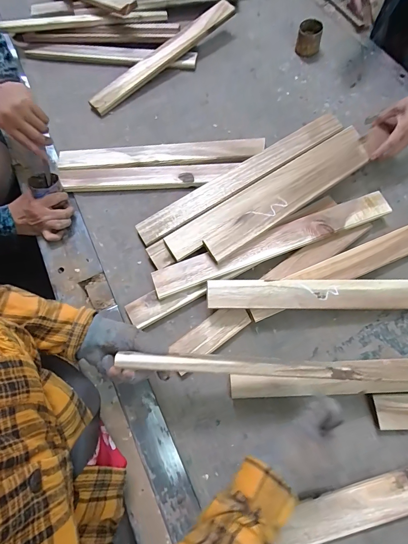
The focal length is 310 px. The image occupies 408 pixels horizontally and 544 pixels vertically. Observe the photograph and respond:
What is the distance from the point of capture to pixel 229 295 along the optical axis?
0.507 m

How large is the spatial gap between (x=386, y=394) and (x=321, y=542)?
8.95 inches

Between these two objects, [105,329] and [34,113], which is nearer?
[105,329]

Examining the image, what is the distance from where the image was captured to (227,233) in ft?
1.769

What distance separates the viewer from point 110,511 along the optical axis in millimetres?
380

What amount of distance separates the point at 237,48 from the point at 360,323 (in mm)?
762

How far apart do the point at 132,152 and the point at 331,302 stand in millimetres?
505

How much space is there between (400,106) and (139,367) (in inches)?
25.99

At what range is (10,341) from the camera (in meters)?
0.211

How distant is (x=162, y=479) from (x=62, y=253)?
43.4cm

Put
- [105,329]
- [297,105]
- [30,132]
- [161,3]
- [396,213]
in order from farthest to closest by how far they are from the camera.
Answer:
[161,3], [297,105], [396,213], [30,132], [105,329]

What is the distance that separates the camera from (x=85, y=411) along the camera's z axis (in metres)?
0.403

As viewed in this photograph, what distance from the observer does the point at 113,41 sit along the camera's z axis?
812 millimetres

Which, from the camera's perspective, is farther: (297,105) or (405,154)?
(297,105)

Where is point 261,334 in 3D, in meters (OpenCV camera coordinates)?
(0.100, 0.110, 0.541)

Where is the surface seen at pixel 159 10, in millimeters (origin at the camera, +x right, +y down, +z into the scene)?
(-123, -721, 851)

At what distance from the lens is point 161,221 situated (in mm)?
596

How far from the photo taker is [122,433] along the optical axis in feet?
1.599

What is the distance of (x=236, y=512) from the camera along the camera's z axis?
317 millimetres

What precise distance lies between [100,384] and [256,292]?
304mm

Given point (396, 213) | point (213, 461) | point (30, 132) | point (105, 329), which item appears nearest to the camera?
point (105, 329)

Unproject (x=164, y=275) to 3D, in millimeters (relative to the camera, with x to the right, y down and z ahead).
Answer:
(-69, 6, 540)

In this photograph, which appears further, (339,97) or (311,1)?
(311,1)
